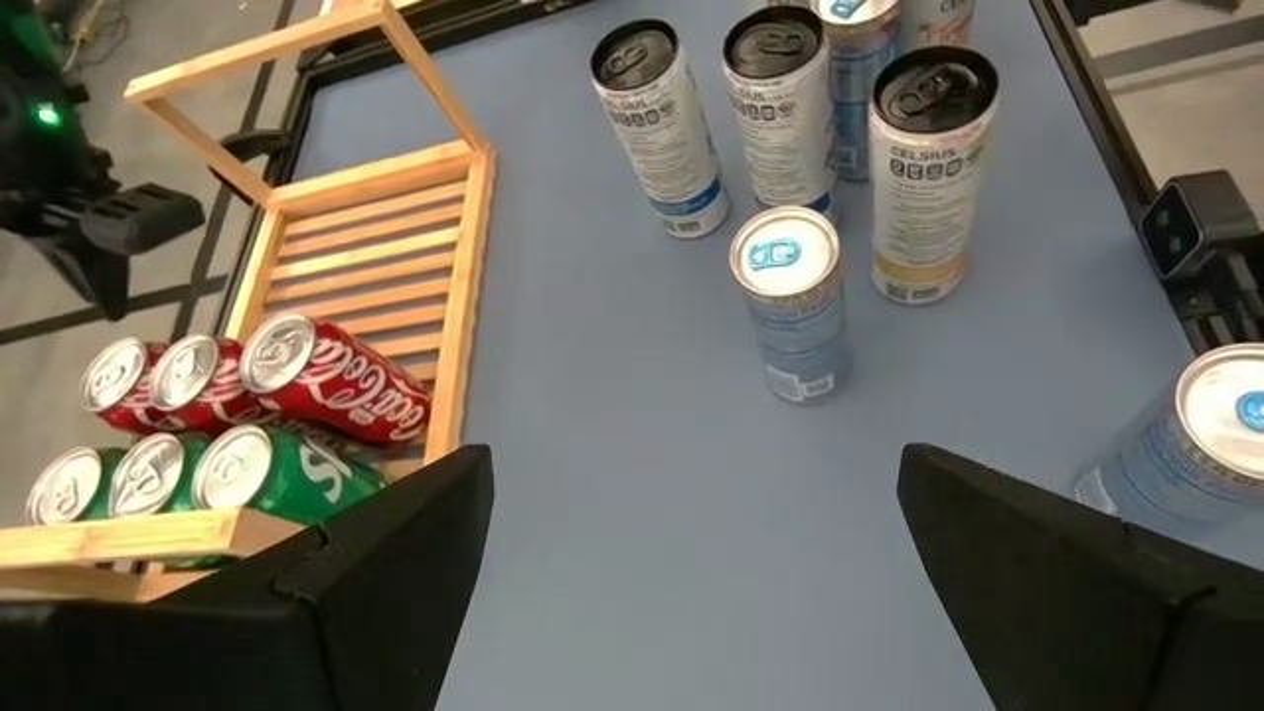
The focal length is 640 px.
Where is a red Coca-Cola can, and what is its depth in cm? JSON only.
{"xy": [318, 376], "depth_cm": 38.5}
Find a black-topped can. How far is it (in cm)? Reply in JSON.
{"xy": [933, 107], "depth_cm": 29.7}
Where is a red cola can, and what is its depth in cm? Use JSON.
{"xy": [115, 397], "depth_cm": 40.5}
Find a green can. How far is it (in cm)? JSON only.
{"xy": [269, 473], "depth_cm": 34.9}
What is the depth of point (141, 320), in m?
1.817
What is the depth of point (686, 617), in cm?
37.1
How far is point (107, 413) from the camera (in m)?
0.407
